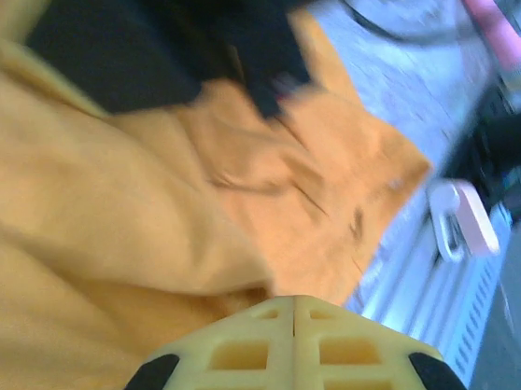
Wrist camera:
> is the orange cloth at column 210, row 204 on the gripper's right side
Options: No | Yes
No
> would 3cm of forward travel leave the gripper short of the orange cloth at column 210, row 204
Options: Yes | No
Yes
